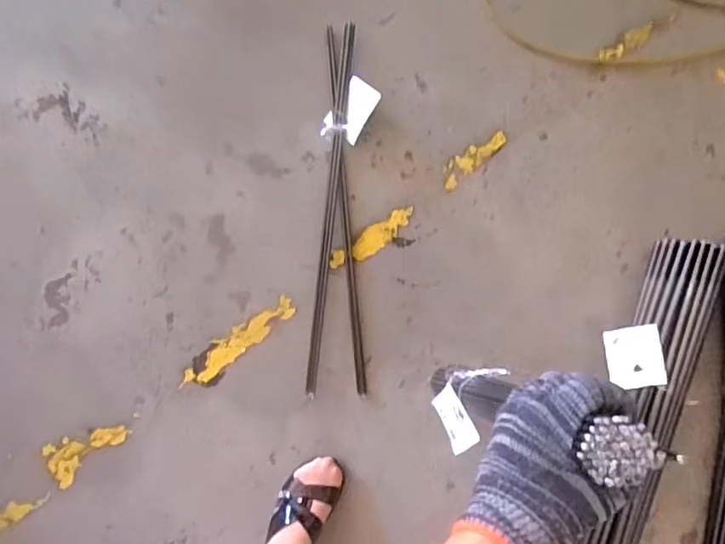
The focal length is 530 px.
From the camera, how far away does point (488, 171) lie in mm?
904

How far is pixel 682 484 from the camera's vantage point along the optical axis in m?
0.872

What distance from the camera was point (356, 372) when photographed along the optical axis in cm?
88.0

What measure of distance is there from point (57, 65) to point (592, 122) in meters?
0.927

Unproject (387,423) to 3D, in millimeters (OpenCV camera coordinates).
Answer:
(41, 250, 868)

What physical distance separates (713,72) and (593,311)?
0.462 metres

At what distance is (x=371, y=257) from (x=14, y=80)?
681 mm

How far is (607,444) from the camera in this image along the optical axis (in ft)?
0.985

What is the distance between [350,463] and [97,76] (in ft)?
2.601

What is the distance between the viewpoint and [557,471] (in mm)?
310

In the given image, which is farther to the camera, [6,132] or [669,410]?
[6,132]

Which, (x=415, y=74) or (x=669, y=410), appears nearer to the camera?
(x=669, y=410)

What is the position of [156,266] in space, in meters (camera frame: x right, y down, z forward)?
(-0.350, -0.009, 0.899)

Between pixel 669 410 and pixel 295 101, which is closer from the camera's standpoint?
pixel 669 410

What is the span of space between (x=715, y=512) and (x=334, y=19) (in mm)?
1026

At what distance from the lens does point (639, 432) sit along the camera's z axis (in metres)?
0.299

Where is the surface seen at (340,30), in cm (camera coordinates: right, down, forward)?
(-3.7, -41.5, 90.5)

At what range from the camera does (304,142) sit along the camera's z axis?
90.2cm

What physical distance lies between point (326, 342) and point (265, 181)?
0.293m

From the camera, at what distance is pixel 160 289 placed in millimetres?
898

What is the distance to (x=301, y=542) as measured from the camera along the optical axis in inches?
30.71
